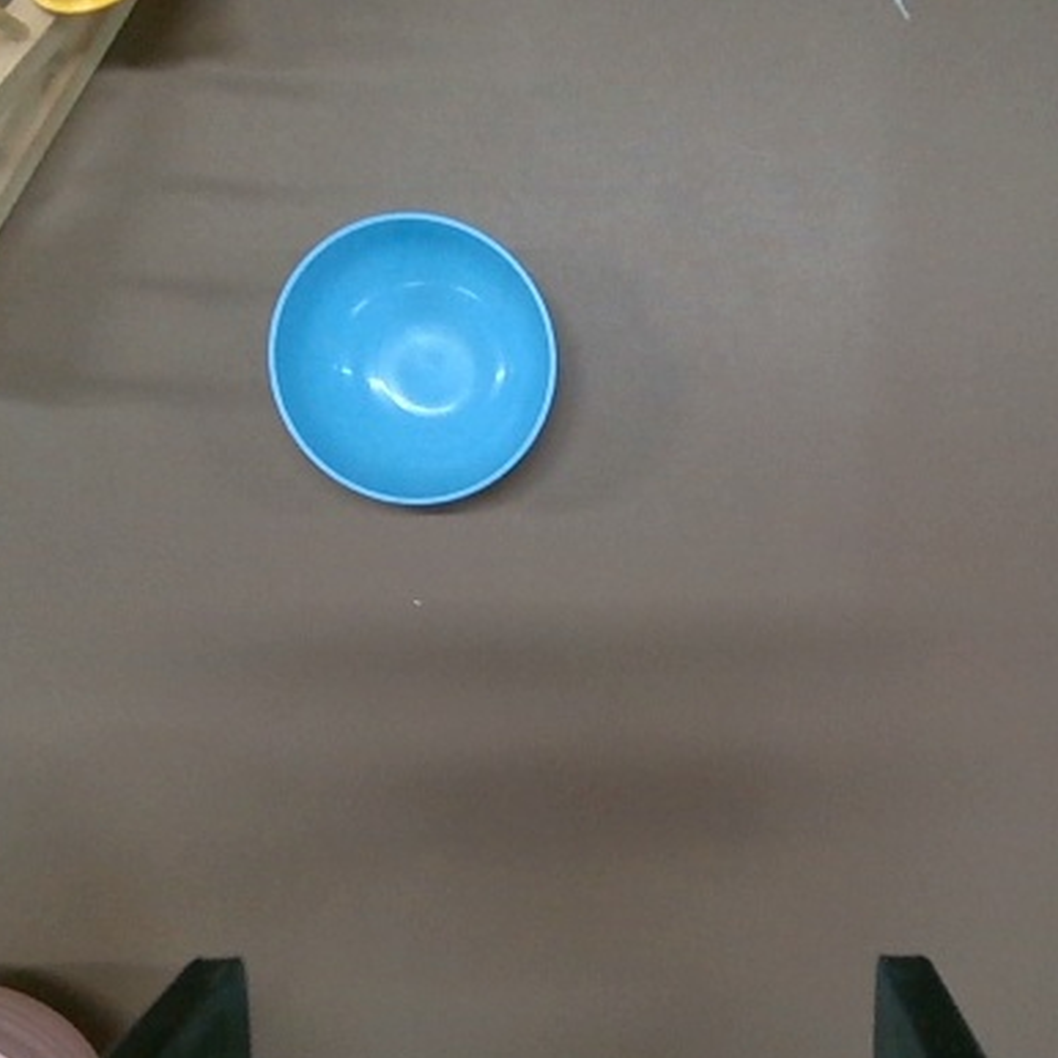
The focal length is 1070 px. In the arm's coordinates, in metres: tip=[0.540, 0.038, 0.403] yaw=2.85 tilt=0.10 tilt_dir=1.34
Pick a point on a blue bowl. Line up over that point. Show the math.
Blue bowl: pixel (412, 335)
Spot straight below the gripper: (606, 553)
Offset right in the picture ≈ -0.094 m
Offset up in the picture ≈ 0.114 m
Picture right, in the arm's axes = (cos(yaw), sin(yaw)) = (cos(2.85), sin(2.85)) = (-0.958, 0.287)
Picture up, in the arm's axes = (-sin(yaw), cos(yaw)) = (-0.287, -0.958)
Move = offset right * picture right + offset up * picture up = -0.094 * (-0.958, 0.287) + 0.114 * (-0.287, -0.958) = (0.057, -0.136) m
New position = tip + move = (0.540, 0.038) + (0.057, -0.136) = (0.597, -0.098) m
Length of the move = sqrt(0.057^2 + (-0.136)^2) = 0.147 m
Lined up before moving (within 0.02 m)? 0.147 >= 0.02, so no
